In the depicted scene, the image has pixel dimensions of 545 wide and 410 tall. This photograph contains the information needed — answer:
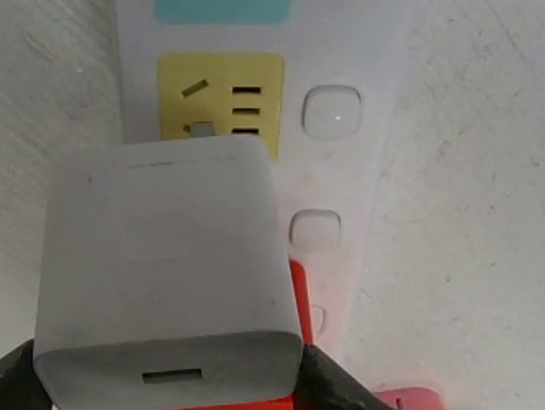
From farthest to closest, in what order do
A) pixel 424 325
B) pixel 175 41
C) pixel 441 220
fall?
pixel 424 325
pixel 441 220
pixel 175 41

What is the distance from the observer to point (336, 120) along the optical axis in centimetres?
18.7

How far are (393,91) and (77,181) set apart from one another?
90 millimetres

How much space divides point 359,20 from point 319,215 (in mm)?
61

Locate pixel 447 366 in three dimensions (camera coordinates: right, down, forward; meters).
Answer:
(0.081, 0.075, 0.300)

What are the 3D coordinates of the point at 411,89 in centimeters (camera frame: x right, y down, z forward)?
(4.4, -3.6, 21.7)

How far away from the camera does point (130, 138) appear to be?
0.612ft

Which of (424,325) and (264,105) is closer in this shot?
(264,105)

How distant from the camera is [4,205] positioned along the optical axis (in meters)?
0.233

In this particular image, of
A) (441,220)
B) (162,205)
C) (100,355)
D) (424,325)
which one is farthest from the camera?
(424,325)

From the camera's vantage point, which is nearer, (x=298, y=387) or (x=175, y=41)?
(x=298, y=387)

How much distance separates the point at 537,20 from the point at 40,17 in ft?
0.488

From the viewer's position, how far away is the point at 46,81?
0.677 feet

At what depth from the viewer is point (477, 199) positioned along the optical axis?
244mm

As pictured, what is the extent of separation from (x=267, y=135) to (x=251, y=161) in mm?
40

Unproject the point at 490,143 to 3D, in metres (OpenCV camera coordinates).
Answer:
(0.073, -0.020, 0.231)

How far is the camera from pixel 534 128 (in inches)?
8.99

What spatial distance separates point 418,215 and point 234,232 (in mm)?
128

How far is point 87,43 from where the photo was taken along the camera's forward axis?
0.200 m

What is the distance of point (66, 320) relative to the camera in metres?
0.121

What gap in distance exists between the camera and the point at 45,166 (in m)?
0.225

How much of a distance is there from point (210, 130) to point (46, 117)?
0.213 feet

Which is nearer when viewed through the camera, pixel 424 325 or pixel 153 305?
pixel 153 305
